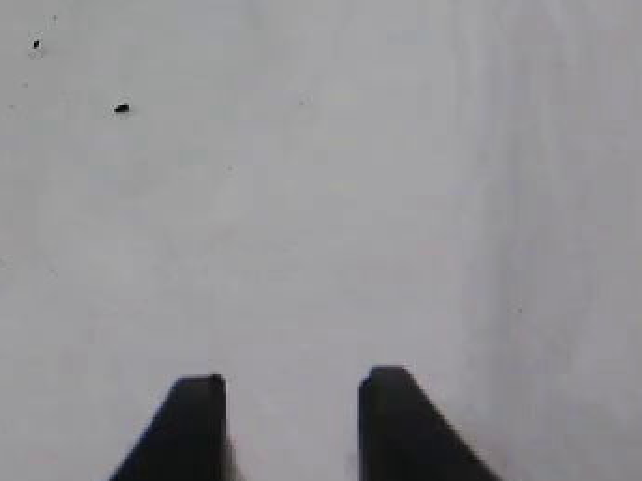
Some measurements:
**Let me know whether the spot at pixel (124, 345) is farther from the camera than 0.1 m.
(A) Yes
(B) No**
(A)

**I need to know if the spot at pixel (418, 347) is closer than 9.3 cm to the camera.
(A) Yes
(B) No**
(B)

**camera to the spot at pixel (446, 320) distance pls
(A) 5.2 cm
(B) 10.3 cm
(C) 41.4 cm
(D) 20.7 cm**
(D)

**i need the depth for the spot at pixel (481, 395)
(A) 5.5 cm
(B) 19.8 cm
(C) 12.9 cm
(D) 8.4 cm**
(B)

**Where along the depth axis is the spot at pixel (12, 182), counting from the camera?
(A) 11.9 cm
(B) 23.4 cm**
(B)

